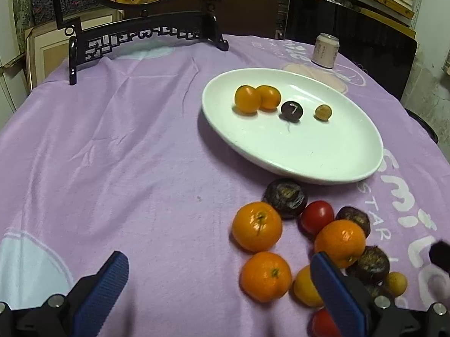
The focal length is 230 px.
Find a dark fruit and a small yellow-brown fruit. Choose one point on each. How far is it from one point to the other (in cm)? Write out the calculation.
Dark fruit: at (291, 111), depth ≈ 29.2 cm
Small yellow-brown fruit: at (323, 112), depth ≈ 31.0 cm
Gap in the image plane ≈ 5.8 cm
Depth gap = 31.0 - 29.2 = 1.8 cm
Straight-line distance = √(gap in the image plane² + depth gap²) = √(5.8² + 1.8²) = 6.1 cm
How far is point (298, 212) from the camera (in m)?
0.203
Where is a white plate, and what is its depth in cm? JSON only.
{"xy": [314, 159], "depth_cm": 26.4}
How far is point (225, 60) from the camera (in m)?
0.469
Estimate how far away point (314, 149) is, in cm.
27.6
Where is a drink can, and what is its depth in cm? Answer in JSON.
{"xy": [325, 51], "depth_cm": 48.8}
